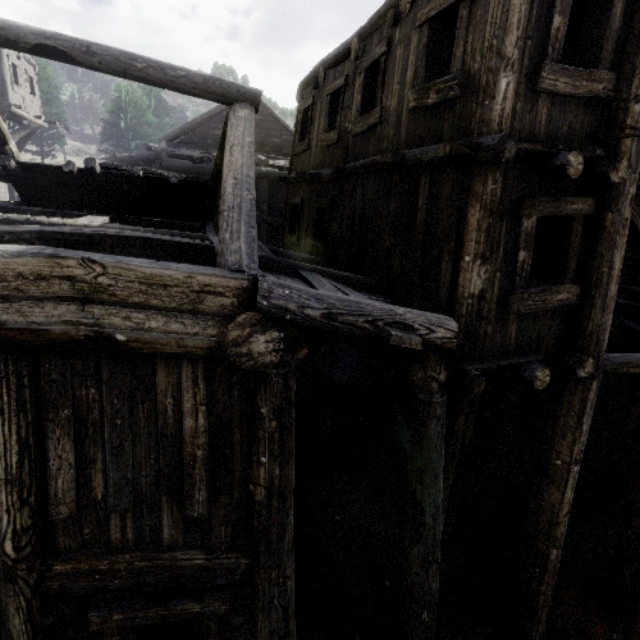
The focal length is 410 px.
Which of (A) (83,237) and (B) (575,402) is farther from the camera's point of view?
(B) (575,402)

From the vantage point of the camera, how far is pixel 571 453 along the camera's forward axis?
6396 millimetres

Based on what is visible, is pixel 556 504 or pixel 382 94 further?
pixel 382 94

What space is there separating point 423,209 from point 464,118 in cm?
131

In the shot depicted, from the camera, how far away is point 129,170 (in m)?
9.46

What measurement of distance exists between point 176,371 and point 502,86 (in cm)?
491

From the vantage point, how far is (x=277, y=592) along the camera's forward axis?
482 cm

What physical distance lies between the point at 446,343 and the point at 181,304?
9.63ft

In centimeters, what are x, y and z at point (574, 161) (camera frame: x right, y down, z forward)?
(311, -195, 491)

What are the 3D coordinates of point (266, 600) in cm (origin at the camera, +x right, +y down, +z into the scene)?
(-60, 316, 481)

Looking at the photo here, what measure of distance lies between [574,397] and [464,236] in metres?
3.17

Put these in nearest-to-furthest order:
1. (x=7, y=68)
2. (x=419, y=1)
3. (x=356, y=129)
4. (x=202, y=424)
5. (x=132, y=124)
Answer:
(x=202, y=424), (x=419, y=1), (x=356, y=129), (x=7, y=68), (x=132, y=124)

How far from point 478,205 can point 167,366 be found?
408 cm

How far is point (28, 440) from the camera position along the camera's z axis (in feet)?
12.2

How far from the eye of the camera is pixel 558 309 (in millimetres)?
5996

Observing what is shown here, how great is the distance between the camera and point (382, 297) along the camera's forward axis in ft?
21.6

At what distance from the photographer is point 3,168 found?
8.74m

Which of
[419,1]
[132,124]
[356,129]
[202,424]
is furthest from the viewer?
[132,124]

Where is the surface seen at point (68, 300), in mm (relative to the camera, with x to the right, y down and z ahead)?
(-2204, -183, 3592)

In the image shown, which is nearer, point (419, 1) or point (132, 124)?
point (419, 1)

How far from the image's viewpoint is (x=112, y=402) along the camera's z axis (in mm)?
3884

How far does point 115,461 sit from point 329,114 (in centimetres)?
915

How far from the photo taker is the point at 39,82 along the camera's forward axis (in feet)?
114
